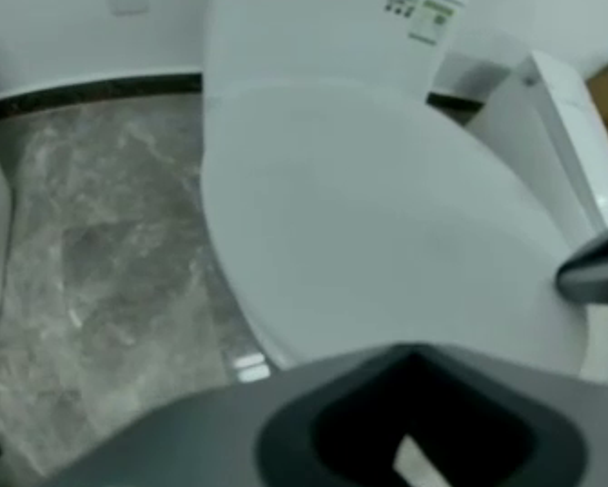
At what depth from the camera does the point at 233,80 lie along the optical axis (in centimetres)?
37.7

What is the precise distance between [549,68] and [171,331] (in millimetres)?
1278

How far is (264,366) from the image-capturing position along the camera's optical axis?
71.1 cm

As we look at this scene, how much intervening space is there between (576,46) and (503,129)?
1.749ft

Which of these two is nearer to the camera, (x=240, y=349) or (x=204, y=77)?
(x=204, y=77)

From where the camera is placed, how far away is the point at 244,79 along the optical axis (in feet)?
1.24

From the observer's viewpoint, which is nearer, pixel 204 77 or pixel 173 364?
pixel 204 77

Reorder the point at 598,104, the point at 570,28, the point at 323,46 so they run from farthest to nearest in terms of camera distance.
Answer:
the point at 598,104 → the point at 570,28 → the point at 323,46

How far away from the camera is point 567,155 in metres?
0.47

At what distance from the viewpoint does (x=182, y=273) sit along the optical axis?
730 mm

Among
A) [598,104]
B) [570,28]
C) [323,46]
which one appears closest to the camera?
[323,46]

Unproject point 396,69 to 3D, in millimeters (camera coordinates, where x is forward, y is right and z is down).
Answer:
(392, 138, -296)

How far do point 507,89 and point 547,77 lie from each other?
14.0cm

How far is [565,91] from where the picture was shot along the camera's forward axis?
1.585 ft

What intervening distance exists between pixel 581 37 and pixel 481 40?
1.437ft

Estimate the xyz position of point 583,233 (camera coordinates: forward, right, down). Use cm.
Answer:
(48.6, 74.2, -0.6)

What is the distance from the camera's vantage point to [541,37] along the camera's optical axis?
1.743 feet

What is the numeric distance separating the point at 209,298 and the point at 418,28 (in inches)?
28.93

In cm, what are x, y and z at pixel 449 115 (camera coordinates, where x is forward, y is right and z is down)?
(97.4, 59.1, -55.6)

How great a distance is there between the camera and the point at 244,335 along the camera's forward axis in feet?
2.36

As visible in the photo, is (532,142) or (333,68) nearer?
(333,68)

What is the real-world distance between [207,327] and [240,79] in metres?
0.57

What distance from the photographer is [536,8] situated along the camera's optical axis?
17.03 inches
